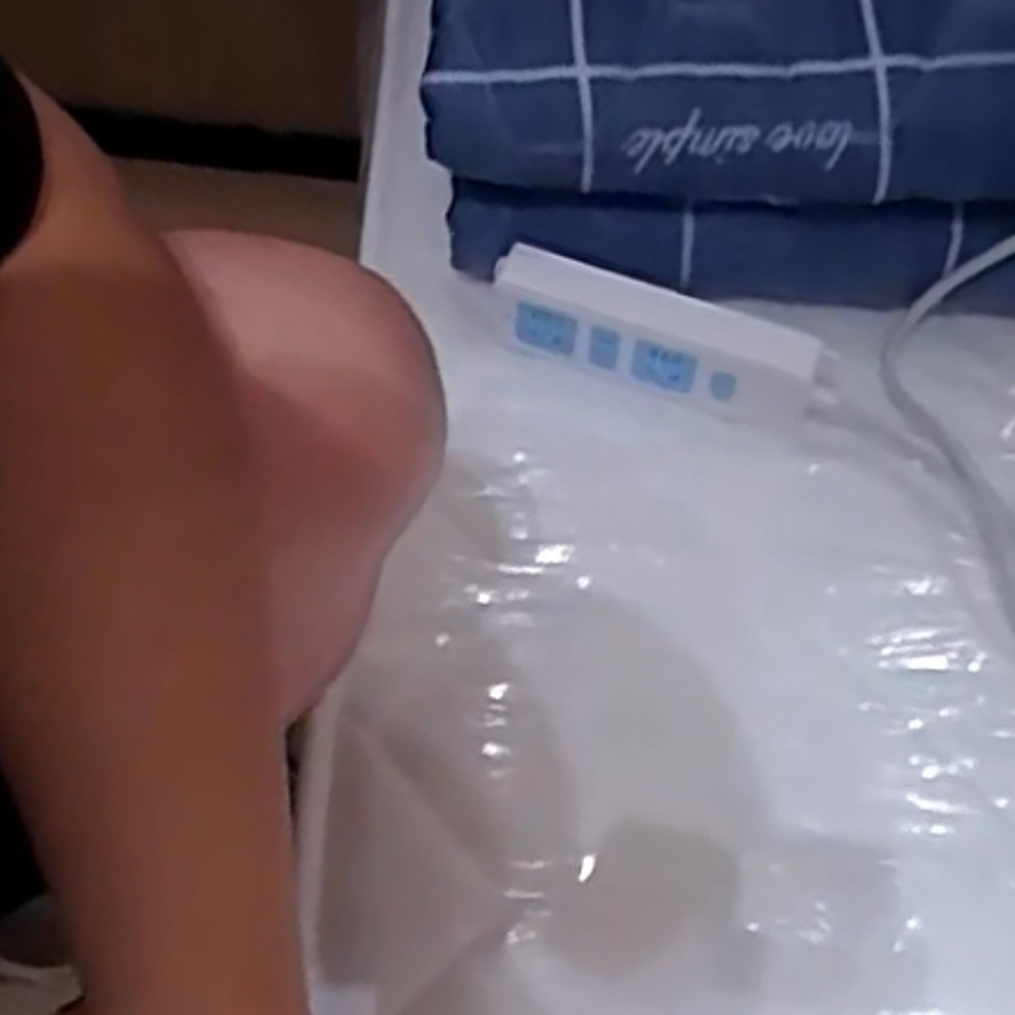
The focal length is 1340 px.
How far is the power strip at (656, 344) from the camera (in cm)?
71.8
